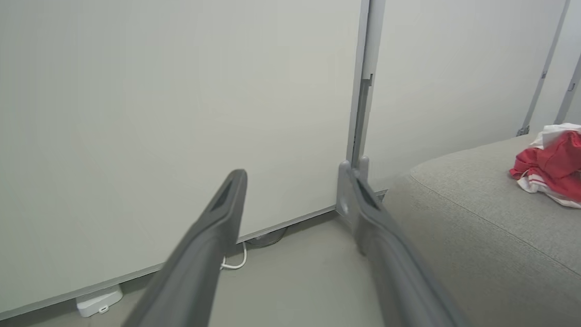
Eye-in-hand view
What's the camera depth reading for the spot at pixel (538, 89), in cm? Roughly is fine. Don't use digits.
One hundred fourteen centimetres
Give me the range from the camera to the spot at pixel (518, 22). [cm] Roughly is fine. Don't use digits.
Eighty-eight centimetres
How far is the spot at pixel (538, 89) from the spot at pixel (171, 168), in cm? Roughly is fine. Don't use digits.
One hundred sixty-four centimetres
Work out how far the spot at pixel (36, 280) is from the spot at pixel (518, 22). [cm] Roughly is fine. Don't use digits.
One hundred sixty-six centimetres
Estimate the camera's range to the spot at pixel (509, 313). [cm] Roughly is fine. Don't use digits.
Thirty-four centimetres
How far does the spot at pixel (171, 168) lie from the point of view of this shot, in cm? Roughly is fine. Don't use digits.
Fifty-seven centimetres
